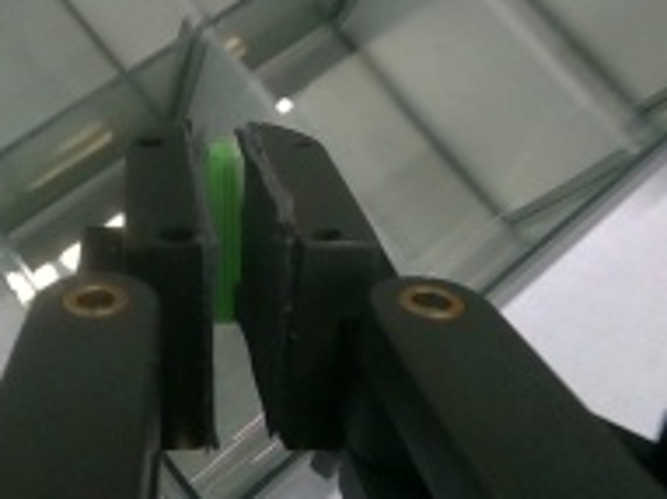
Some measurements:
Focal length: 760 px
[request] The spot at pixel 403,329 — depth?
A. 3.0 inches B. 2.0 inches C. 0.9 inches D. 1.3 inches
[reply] A.
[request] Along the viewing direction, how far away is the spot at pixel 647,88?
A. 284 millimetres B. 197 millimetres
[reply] B.
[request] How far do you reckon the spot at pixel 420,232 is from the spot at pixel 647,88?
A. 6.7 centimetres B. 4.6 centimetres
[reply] A.
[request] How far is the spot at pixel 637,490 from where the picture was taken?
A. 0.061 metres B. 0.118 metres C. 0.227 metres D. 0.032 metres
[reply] A.
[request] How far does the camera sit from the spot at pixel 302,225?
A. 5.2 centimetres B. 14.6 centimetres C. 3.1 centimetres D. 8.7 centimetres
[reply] D.
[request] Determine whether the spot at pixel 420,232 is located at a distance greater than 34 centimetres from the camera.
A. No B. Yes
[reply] A.
